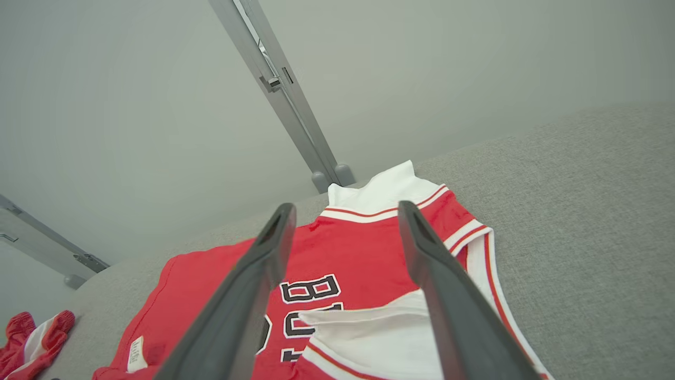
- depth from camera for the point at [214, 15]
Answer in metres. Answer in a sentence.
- In camera coordinates, the point at [214, 15] has a depth of 0.470 m.
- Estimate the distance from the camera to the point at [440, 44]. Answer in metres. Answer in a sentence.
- The distance between the camera and the point at [440, 44] comes out to 0.492 m.
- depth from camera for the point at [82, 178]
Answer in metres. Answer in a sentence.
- The distance between the camera and the point at [82, 178] comes out to 0.721 m.
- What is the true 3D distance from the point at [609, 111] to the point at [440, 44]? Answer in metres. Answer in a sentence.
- Measured in 3D, the distance from the point at [609, 111] to the point at [440, 44] is 0.293 m.
